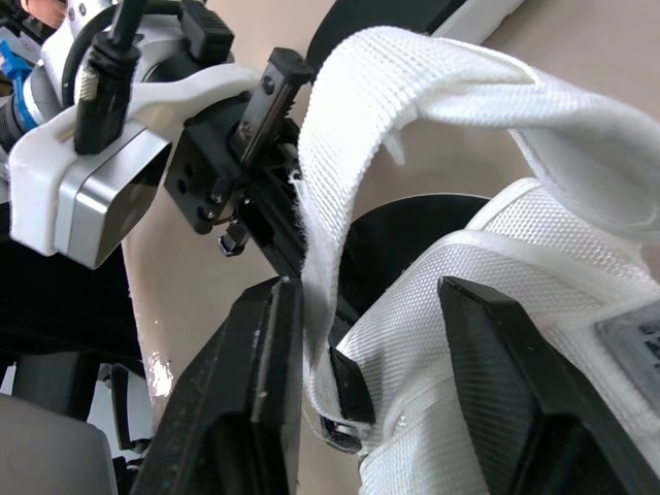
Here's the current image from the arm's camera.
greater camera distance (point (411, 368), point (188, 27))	Point (188, 27).
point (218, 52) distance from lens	169 millimetres.
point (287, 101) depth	137 millimetres.
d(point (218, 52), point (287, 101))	55 millimetres.
